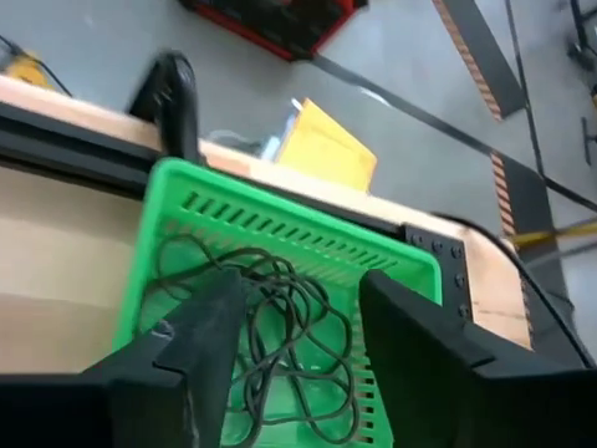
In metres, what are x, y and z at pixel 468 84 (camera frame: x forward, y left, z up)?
(2.315, -0.941, 0.781)

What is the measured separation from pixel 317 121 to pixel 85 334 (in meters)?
1.10

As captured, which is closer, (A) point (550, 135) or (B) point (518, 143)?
(B) point (518, 143)

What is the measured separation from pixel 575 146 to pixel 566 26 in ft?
4.36

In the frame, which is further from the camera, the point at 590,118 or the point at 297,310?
the point at 590,118

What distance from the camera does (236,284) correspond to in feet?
0.31

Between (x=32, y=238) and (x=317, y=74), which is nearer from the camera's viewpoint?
(x=32, y=238)

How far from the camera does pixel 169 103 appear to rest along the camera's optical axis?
0.18 m

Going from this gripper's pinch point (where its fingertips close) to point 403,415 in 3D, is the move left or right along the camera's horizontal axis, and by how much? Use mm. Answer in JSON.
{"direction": "right", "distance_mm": 19}

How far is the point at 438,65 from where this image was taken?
2.19 metres

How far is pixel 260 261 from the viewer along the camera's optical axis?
0.674 ft

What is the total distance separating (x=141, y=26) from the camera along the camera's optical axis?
118.7 cm

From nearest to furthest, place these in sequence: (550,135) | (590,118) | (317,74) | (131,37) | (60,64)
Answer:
(60,64)
(131,37)
(317,74)
(550,135)
(590,118)

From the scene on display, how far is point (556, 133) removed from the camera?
281.1cm

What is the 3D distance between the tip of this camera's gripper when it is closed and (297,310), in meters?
0.11

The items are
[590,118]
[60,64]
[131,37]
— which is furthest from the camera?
[590,118]

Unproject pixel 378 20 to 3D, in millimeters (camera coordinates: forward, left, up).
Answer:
(1982, -386, 987)

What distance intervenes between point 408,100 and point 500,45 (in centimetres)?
126.8

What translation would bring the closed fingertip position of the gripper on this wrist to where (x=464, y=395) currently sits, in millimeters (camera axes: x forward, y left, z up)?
(-46, -23, -9)

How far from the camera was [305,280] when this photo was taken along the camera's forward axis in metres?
0.22

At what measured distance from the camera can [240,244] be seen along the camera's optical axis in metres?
0.20

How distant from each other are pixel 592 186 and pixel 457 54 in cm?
142.6

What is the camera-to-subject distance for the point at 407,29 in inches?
83.18

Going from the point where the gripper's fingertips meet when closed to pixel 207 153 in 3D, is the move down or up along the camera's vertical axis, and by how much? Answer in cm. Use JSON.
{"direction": "up", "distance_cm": 5.6}

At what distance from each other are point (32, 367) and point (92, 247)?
0.175 feet

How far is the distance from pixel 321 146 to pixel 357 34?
92.7 centimetres

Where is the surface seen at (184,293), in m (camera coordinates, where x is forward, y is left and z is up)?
(0.190, 0.054, -0.033)
